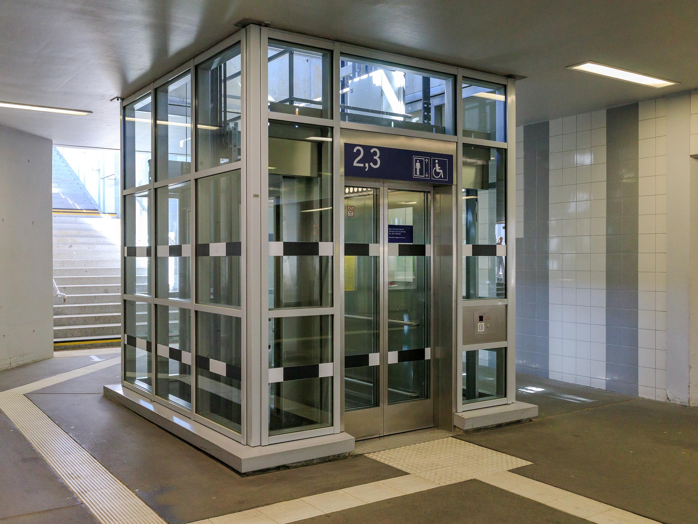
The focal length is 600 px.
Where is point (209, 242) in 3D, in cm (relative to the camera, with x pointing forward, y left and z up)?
(510, 119, 17)

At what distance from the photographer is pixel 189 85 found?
544 centimetres

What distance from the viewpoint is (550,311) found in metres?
7.78

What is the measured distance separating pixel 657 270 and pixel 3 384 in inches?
314

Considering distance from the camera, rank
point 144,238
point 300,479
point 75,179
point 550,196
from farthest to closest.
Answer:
point 75,179, point 550,196, point 144,238, point 300,479

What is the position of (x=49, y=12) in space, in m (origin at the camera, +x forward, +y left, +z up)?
(4.25, 2.11, 1.76)

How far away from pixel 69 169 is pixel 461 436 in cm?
1610

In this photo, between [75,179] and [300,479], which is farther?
[75,179]

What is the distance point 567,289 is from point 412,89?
3706 millimetres

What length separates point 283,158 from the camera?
15.2 ft

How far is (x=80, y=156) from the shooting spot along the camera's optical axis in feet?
59.0

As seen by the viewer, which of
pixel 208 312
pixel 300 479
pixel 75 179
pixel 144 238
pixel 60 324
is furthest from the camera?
pixel 75 179

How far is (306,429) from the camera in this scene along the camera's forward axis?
4712 millimetres

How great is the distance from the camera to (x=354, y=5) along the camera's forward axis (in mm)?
4082

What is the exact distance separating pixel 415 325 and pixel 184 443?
2.26 m

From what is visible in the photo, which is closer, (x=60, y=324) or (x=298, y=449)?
(x=298, y=449)

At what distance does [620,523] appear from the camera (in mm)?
3472

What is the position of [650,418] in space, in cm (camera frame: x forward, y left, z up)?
(592, -303, -157)

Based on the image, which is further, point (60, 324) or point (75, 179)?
point (75, 179)

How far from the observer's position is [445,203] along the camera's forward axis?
5501 mm

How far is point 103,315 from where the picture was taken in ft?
38.5

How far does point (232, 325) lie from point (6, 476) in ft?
6.21

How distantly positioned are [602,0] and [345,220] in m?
2.48
